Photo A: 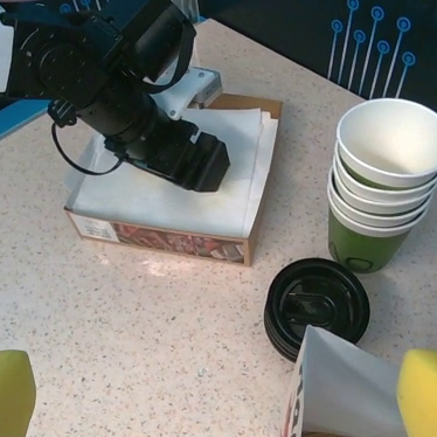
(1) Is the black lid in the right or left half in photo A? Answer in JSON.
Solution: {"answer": "right"}
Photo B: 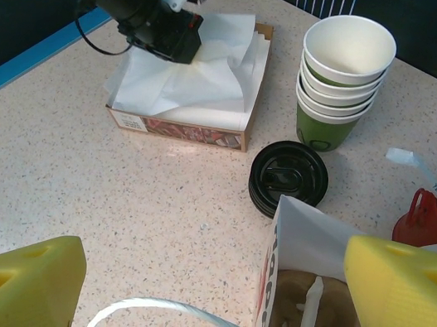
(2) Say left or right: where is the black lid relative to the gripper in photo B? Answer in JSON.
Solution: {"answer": "right"}
